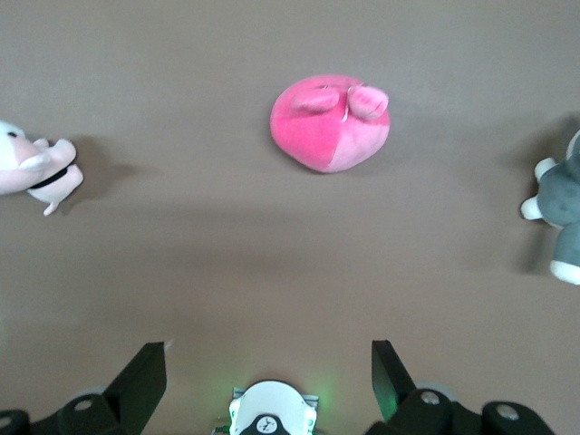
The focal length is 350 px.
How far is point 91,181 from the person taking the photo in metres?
0.693

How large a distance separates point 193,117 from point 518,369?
0.819 meters

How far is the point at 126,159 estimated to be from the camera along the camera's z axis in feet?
2.228

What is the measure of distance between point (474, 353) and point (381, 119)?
52.5cm

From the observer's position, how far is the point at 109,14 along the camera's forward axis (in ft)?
2.056

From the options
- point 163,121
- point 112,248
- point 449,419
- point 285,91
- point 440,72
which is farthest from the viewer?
point 112,248

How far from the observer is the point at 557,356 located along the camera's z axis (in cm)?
69.9

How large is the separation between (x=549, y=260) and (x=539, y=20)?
426 mm

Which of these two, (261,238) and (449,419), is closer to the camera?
(449,419)

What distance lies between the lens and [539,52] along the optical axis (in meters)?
0.591

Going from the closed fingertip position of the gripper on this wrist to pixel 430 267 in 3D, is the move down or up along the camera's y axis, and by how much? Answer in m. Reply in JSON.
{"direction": "down", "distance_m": 0.035}

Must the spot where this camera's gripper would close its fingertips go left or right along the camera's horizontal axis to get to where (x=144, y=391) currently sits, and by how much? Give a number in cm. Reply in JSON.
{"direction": "left", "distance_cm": 4.4}

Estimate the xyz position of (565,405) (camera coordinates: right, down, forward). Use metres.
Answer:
(0.564, 0.384, 0.718)

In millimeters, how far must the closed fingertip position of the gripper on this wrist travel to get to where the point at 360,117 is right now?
400

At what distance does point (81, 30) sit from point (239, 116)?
0.329m

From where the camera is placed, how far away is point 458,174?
0.642 m

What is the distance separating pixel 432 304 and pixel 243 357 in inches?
16.10

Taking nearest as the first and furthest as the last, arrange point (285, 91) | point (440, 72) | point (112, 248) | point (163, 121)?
point (285, 91), point (440, 72), point (163, 121), point (112, 248)

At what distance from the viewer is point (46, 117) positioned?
2.207ft

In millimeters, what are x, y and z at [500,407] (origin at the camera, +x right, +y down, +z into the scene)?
(58, 53, 97)

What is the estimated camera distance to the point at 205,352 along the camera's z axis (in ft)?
2.473

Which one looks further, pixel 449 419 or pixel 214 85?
pixel 214 85

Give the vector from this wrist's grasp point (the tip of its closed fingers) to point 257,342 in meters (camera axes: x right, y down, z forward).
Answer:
(-0.062, 0.201, 0.576)

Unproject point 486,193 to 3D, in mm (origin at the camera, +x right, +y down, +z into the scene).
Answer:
(359, -47, 645)

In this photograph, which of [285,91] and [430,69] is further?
[430,69]

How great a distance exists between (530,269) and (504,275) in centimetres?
5.0

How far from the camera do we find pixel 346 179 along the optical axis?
2.161 ft
